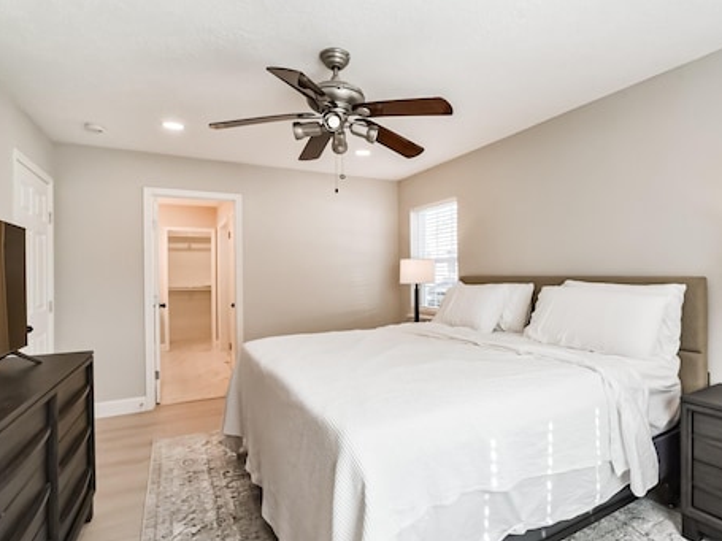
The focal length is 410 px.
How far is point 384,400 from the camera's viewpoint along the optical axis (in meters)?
1.64

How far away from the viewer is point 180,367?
6.05 metres

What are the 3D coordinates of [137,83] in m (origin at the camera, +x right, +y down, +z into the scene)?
(-1.42, -1.20, 2.71)

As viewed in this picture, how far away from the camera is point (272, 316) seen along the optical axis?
188 inches

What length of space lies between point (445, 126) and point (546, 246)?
1317 mm

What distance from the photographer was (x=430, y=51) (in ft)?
7.32

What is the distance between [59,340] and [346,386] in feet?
11.0

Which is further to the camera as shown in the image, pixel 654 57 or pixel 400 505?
pixel 654 57

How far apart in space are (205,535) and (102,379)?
2.56 metres

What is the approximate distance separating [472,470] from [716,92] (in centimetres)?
248

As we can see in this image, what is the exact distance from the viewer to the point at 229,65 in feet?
8.03

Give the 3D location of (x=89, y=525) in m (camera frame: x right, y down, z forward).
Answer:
(-1.40, 1.33, 2.29)

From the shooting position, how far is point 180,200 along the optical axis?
4502 millimetres

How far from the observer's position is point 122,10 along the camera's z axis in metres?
1.95

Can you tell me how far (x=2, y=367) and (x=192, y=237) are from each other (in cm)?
663

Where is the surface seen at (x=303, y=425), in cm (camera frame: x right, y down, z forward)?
(-22, 61, 165)

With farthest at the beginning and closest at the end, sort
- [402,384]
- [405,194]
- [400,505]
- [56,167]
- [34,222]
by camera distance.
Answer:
1. [405,194]
2. [56,167]
3. [34,222]
4. [402,384]
5. [400,505]

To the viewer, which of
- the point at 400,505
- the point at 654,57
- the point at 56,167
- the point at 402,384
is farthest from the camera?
the point at 56,167

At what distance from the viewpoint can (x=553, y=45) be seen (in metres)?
2.14

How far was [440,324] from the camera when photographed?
367cm

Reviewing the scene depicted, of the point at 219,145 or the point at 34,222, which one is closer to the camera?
the point at 34,222

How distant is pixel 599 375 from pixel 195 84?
2906mm

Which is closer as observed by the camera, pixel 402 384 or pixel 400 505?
pixel 400 505
